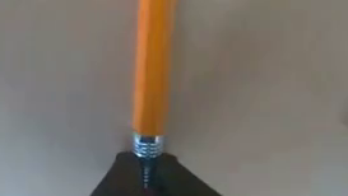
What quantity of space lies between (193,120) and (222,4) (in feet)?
0.099

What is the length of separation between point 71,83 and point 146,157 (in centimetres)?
2.7

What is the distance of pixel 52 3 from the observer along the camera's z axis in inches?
3.53

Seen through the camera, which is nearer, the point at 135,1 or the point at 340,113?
the point at 135,1

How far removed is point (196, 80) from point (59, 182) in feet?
0.148

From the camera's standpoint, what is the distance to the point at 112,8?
0.308 feet

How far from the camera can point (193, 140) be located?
11.4 centimetres

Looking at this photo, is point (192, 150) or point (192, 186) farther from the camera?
point (192, 150)

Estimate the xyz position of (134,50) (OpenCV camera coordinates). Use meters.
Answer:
(-0.010, -0.011, 0.099)

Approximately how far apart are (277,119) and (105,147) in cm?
4.7

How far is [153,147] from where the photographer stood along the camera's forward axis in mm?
108

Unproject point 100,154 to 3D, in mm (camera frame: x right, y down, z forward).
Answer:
(-20, 15, 108)

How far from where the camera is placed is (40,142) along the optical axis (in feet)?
0.334

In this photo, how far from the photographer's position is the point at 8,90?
0.094 metres

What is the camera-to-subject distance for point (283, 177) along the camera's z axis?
0.418 ft

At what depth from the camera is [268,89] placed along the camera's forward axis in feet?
0.373

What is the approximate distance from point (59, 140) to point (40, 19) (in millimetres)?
31

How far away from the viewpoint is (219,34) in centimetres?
10.4

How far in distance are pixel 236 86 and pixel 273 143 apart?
2.2 cm

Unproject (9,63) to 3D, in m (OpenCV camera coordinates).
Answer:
(-0.038, -0.008, 0.092)
